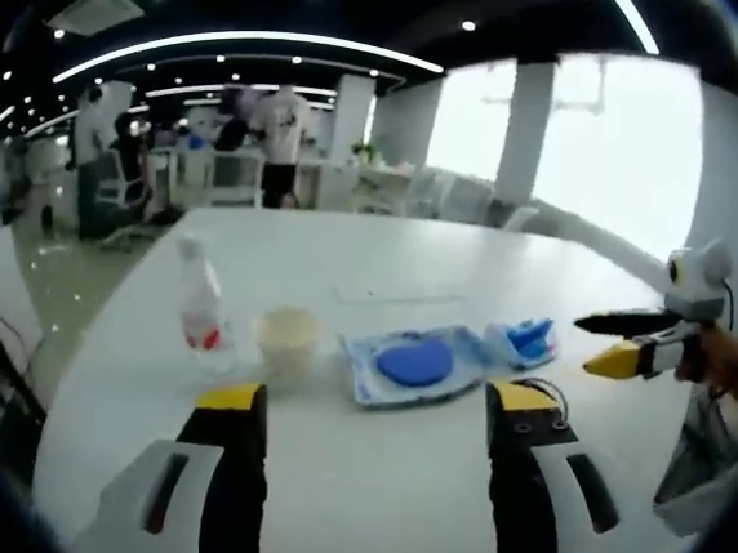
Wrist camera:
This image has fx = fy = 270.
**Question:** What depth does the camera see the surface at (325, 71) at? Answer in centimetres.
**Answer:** Approximately 441.0 cm

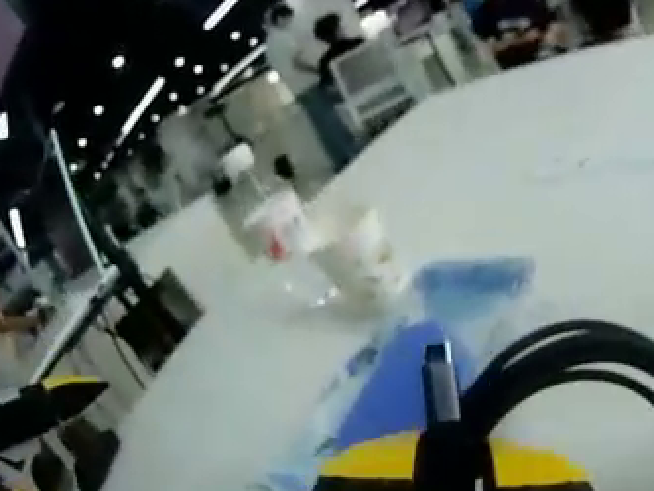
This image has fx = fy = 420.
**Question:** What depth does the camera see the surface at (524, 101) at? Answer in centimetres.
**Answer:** Approximately 61.7 cm

